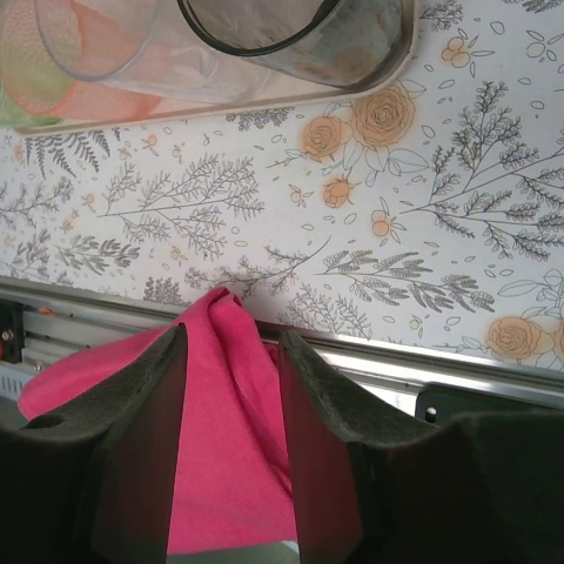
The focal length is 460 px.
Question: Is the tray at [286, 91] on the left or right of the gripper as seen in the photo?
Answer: Right, I think.

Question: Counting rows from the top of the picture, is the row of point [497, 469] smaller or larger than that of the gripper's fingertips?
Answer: The row number is larger for point [497, 469].

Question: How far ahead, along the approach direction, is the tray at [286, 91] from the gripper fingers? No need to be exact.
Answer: That'd be 9 in.

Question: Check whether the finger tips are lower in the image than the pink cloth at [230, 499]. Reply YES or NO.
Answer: NO.

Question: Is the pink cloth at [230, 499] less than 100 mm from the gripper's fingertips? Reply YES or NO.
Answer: NO.

